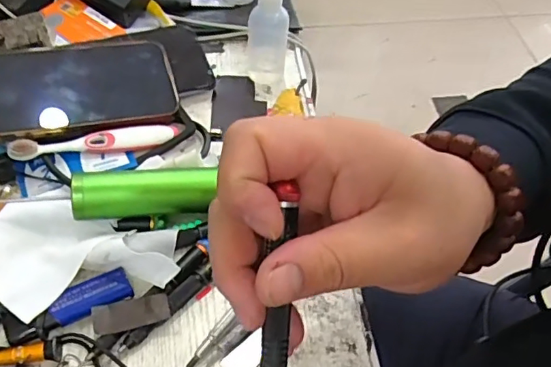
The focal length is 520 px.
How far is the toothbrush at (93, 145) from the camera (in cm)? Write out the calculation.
Edge pixels: (6, 151), (179, 133)
True size across the view ~ 14.0 cm
Apparent size = sqrt((179 - 6)**2 + (151 - 133)**2) = 174 px
Depth = focal length * true size / apparent size = 520 * 14.0 / 174 = 41.8 cm
